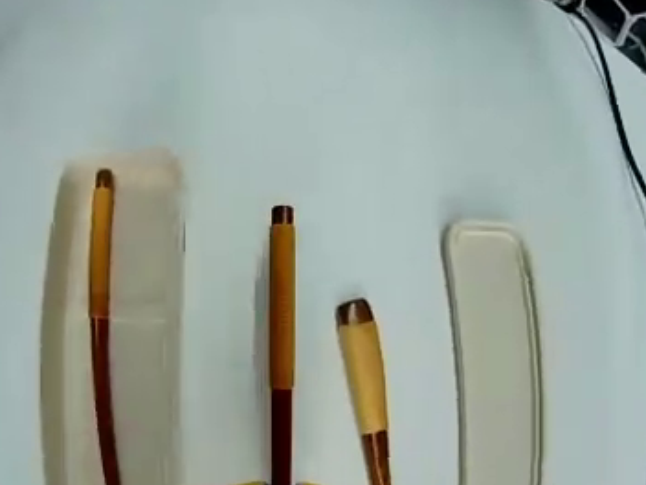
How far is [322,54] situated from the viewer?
0.668 ft

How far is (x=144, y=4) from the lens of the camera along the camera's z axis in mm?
191

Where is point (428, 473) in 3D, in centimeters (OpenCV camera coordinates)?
(5.1, 10.2, 14.9)

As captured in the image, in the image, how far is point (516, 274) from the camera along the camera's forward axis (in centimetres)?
18.9

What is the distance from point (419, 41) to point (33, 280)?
25.9 cm

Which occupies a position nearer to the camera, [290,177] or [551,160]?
[290,177]

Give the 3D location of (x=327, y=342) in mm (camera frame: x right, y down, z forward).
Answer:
(2, 41, 155)

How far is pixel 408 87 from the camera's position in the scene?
21.1cm

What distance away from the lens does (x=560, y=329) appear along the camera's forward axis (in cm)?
19.1

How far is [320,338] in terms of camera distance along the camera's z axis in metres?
0.155

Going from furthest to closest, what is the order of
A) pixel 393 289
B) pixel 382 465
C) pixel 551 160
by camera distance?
pixel 551 160 → pixel 393 289 → pixel 382 465

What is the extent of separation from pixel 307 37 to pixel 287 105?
0.057m

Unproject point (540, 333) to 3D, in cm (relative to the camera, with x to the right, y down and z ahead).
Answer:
(11.8, 4.3, 18.0)

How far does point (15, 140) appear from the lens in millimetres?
146

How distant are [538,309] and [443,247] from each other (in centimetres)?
6.6

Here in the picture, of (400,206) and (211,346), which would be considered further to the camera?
(400,206)

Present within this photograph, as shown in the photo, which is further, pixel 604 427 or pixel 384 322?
pixel 604 427

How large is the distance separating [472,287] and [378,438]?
85mm

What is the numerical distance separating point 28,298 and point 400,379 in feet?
0.545

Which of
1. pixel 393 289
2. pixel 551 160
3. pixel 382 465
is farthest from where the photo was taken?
pixel 551 160

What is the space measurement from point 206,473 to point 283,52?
0.690ft

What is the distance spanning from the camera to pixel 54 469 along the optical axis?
109 mm

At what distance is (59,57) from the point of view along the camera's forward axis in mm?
166
